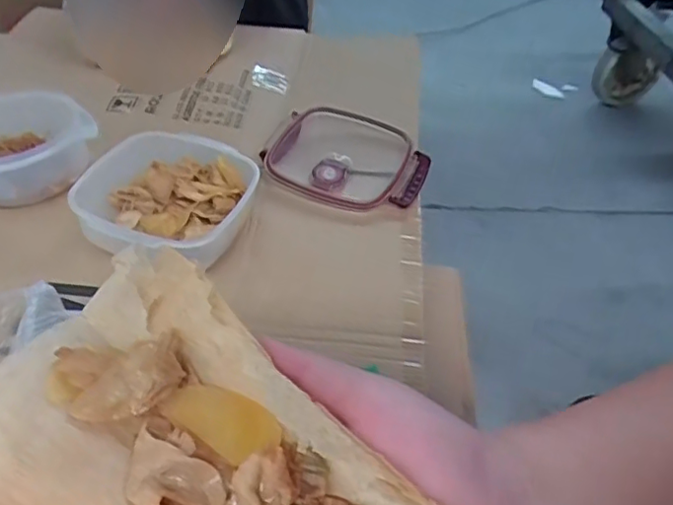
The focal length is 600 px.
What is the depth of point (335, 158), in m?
0.68
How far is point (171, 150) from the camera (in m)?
0.56
